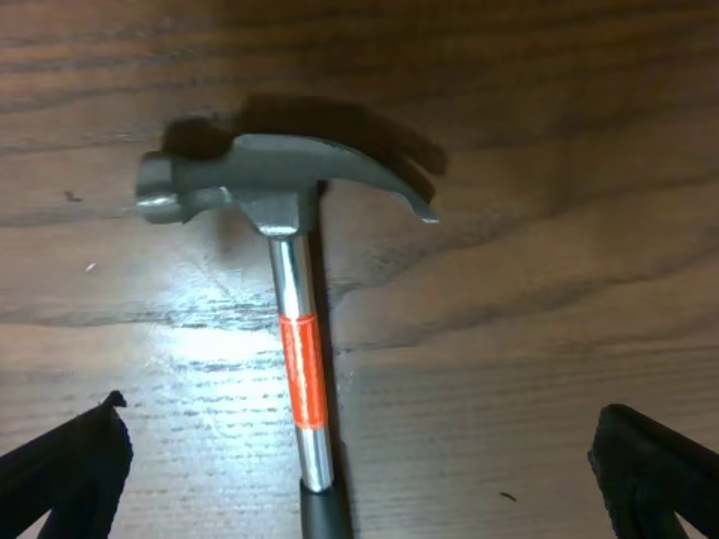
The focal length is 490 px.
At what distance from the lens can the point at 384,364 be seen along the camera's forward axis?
0.461 feet

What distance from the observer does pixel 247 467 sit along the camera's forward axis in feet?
0.508

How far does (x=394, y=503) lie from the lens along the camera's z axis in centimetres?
16.2

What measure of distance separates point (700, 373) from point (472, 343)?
0.070 meters

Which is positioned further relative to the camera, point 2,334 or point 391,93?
point 2,334

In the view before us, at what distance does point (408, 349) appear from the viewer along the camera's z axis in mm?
139

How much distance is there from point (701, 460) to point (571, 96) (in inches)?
3.18

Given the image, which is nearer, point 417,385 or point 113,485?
point 113,485

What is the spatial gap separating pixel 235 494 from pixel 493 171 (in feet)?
0.424

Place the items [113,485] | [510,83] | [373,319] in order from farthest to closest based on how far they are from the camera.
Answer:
1. [373,319]
2. [510,83]
3. [113,485]

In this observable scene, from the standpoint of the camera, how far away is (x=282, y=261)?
114 mm

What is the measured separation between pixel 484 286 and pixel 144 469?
0.121m

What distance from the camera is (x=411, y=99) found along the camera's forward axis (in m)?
0.113

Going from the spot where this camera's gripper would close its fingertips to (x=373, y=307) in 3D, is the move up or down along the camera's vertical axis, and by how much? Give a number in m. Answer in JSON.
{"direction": "up", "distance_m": 0.024}

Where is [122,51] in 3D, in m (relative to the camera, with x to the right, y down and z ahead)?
(-0.053, -0.049, 0.108)

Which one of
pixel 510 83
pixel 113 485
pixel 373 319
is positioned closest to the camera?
pixel 113 485

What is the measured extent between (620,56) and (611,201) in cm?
3.4

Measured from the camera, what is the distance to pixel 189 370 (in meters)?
0.140

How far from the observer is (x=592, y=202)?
0.404 feet

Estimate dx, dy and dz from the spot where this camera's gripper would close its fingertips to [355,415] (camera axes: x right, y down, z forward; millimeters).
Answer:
(0, 10, 53)

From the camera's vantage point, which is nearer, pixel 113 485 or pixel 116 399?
pixel 113 485

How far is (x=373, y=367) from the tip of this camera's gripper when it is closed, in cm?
4.7

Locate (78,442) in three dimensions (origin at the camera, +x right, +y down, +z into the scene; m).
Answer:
(-0.047, 0.029, 0.081)

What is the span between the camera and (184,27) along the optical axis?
10.6cm

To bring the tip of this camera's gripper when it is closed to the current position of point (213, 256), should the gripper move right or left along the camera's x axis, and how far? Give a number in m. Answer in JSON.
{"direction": "left", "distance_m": 0.037}

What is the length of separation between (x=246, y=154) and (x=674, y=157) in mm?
103

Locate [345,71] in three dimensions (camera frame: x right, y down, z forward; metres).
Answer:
(-0.003, -0.045, 0.110)
